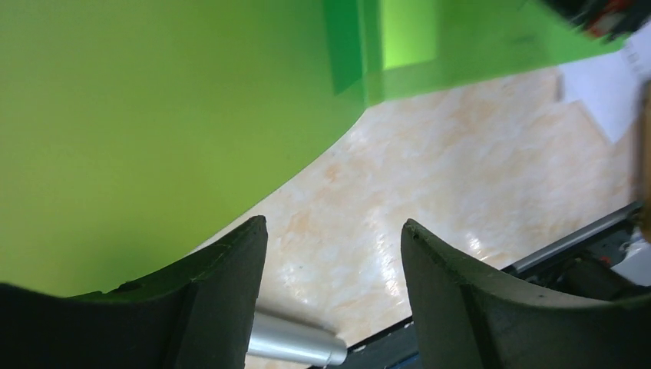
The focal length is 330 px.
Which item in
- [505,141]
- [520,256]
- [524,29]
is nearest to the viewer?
[524,29]

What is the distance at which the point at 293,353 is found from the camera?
0.29m

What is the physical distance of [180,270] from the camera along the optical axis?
0.09 metres

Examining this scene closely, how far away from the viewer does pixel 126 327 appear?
0.167 feet

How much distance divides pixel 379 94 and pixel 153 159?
0.16m

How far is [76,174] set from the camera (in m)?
0.20

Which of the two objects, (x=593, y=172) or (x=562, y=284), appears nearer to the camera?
(x=593, y=172)

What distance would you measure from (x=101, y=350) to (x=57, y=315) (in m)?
0.01

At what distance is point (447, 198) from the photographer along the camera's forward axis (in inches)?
12.04

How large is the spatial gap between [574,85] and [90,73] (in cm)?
37.0

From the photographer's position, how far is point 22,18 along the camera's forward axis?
158 mm

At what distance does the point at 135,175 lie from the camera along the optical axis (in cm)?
20.7

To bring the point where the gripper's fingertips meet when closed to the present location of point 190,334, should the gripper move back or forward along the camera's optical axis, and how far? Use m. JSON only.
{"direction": "back", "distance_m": 0.077}

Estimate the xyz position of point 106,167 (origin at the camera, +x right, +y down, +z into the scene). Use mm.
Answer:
(-136, -11, 199)

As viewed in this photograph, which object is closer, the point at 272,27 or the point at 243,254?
the point at 243,254

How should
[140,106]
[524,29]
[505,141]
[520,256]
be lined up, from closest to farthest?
1. [140,106]
2. [524,29]
3. [505,141]
4. [520,256]

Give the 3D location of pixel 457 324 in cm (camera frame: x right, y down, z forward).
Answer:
(3.1, 3.4, 8.0)

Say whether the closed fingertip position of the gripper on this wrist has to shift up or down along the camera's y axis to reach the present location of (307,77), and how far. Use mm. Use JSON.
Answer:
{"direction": "up", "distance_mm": 89}

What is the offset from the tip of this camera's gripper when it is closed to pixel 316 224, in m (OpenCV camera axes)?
(-0.012, 0.013, 0.120)

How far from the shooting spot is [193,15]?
180mm

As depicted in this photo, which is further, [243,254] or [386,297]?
[386,297]

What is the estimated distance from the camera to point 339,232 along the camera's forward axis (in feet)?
0.93

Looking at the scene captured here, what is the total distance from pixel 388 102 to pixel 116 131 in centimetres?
17.8

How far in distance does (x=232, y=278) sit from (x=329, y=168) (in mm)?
158

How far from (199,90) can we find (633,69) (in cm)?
38.5

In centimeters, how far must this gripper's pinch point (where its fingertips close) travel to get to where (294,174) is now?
10.1

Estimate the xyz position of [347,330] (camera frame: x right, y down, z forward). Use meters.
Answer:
(0.017, 0.152, 0.344)
